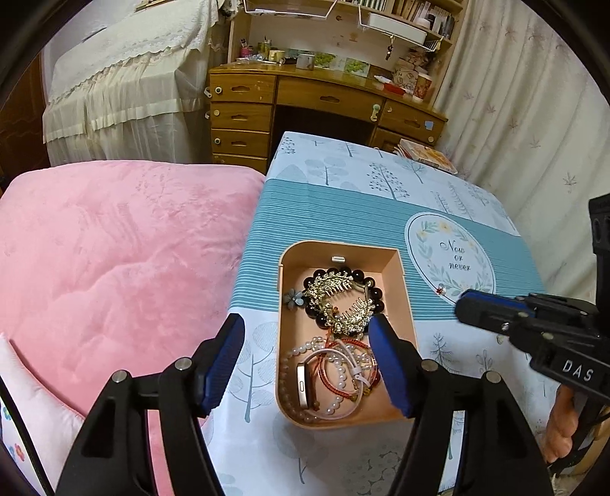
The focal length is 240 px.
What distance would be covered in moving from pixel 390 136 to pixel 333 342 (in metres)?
1.115

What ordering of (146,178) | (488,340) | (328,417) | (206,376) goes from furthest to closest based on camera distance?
(146,178), (488,340), (328,417), (206,376)

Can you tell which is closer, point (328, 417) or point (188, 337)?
point (328, 417)

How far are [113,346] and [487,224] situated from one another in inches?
31.60

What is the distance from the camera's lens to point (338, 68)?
3.708 feet

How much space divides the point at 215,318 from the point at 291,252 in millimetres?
207

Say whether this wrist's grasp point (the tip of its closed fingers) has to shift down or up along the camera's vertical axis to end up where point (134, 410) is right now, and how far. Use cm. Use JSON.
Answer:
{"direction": "down", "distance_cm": 1.6}

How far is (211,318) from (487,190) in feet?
3.172

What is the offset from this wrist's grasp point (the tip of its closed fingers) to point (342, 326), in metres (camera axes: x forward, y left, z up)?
(0.089, -0.038, -0.031)

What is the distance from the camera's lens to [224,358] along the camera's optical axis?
0.086m

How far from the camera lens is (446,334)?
0.818 feet

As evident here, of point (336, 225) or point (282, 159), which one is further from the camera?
point (282, 159)

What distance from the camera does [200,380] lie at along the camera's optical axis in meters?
0.068

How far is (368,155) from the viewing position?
19.25 inches

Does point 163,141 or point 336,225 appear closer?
point 336,225

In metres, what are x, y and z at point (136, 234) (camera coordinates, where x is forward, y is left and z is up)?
(0.417, 0.366, 0.054)

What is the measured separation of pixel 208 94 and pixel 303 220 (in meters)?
1.049

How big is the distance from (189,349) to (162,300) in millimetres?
103

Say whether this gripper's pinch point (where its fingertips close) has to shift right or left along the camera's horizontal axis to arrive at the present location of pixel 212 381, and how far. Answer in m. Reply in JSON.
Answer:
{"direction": "left", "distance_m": 0.032}

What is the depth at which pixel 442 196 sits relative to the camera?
1.467ft

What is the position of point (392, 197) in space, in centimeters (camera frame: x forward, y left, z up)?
(40.1, -16.4, 11.4)

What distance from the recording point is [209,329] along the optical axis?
343 millimetres

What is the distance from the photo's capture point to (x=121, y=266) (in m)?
0.368

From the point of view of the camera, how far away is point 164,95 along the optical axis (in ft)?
2.526

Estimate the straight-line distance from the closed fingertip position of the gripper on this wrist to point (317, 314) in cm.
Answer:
10.2

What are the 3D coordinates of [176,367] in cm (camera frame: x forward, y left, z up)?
(7.0, 4.6, -4.0)

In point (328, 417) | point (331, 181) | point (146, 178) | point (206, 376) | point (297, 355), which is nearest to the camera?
point (206, 376)
